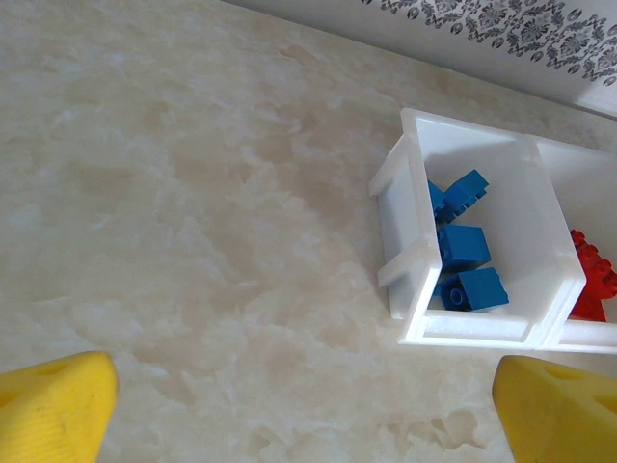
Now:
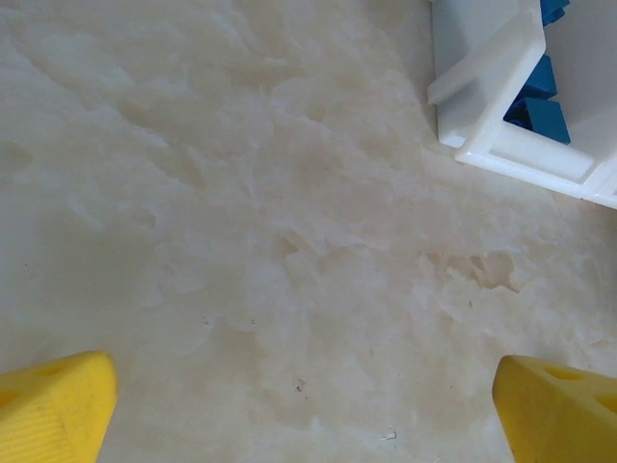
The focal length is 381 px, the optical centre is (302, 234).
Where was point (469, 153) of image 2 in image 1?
[407, 338]
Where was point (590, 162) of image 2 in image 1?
[526, 323]
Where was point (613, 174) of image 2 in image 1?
[549, 331]
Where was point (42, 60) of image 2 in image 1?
[83, 328]
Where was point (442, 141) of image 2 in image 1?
[394, 317]
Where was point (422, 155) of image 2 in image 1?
[377, 333]
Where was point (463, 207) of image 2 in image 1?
[420, 373]
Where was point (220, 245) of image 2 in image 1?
[207, 449]
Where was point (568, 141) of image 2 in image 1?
[506, 302]
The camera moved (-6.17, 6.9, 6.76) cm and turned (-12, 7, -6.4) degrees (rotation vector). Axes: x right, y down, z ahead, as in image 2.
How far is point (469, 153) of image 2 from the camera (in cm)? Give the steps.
Same point in image 1: (407, 338)
Lens distortion: small
Corrected for the turn = (407, 338) rotated by (12, -7, 6.4) degrees = (348, 262)
Parallax in x = 348 - 469 = -121 px
Pixels from centre = 348 - 302 = 46 px
Depth = (focal length · move right - pixels from centre · move ahead) / parallax = (381 · (-6.17) - 46 · 6.76) / (-121) = (-2350.77 - 310.96) / (-121) = -2661.73 / (-121) = 22.0 cm
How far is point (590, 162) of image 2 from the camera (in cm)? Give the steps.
Same point in image 1: (526, 323)
Lens distortion: small
Corrected for the turn = (526, 323) rotated by (12, -7, 6.4) degrees = (456, 259)
Parallax in x = 456 - 590 = -134 px
Pixels from centre = 456 - 302 = 154 px
Depth = (focal length · move right - pixels from centre · move ahead) / parallax = (381 · (-6.17) - 154 · 6.76) / (-134) = (-2350.77 - 1041.04) / (-134) = -3391.81 / (-134) = 25.3 cm
